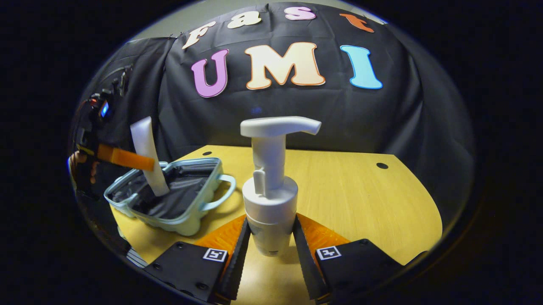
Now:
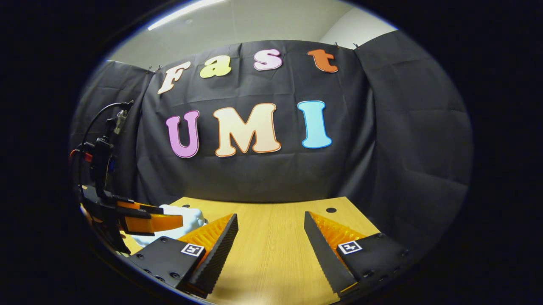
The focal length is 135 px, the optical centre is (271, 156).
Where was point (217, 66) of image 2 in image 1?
[245, 18]
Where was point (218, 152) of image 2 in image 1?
[249, 85]
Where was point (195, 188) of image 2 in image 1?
[221, 133]
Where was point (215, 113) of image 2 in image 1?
[247, 50]
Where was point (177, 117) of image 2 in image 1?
[204, 60]
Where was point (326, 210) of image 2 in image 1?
[377, 165]
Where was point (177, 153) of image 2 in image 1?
[202, 94]
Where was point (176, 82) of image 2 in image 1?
[202, 36]
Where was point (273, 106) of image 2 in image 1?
[313, 44]
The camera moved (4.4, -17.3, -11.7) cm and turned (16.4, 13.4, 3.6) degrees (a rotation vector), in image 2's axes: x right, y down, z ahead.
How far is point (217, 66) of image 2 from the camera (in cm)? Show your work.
Match in image 1: (245, 18)
Lens distortion: too large to triangulate
Depth by eye ≈ 71.3 cm
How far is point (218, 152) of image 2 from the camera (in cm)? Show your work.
Match in image 1: (249, 85)
Lens distortion: too large to triangulate
Depth by eye ≈ 73.7 cm
